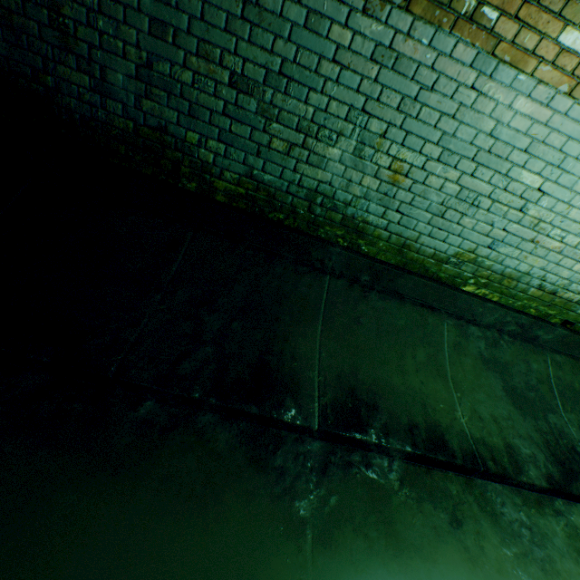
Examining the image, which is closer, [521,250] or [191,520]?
[191,520]

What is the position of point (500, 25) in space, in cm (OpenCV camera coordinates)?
(129, -161, 177)

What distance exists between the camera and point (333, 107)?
208cm

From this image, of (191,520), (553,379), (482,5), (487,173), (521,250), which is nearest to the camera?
(191,520)

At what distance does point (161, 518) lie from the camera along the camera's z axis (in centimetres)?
133

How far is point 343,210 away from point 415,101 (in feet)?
2.93

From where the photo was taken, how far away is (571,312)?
9.85ft

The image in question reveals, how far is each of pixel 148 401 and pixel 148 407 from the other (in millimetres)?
35

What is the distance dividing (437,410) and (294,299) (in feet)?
4.70

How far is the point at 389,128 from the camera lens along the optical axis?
2.13 metres

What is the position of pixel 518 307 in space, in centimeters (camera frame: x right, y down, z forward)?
(237, 18, 301)

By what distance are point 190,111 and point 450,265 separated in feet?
8.50

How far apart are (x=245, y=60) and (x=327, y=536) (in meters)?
2.90

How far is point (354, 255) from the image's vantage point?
2641mm

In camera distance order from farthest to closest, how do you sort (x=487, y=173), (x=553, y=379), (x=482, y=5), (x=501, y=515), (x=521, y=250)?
1. (x=553, y=379)
2. (x=521, y=250)
3. (x=487, y=173)
4. (x=501, y=515)
5. (x=482, y=5)

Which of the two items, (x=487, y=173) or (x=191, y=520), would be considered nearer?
(x=191, y=520)

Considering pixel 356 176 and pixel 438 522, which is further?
pixel 356 176

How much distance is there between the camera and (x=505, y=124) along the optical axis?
2076 millimetres

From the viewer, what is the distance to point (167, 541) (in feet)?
4.19

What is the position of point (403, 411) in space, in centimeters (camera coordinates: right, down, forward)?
(85, 91, 216)

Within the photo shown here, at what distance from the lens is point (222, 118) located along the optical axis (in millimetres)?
2154

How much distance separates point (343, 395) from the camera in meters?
2.08

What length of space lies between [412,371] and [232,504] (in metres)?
1.72
